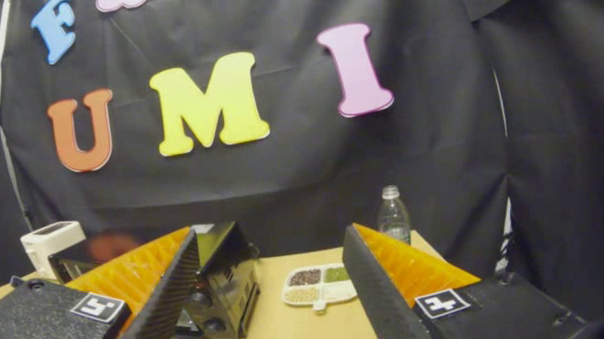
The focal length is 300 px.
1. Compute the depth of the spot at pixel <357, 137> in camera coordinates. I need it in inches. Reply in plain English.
Looking through the camera, the spot at pixel <357, 137> is about 32.8 in away.
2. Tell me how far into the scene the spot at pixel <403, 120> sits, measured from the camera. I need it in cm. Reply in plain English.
From the viewpoint of this photo, the spot at pixel <403, 120> is 82.7 cm away.
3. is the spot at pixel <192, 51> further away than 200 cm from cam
no
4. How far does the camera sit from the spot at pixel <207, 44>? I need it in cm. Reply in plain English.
The z-distance from the camera to the spot at pixel <207, 44> is 82.4 cm.
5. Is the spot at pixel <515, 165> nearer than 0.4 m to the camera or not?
no
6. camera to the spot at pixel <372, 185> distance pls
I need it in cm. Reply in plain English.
The spot at pixel <372, 185> appears at a camera distance of 85.2 cm.
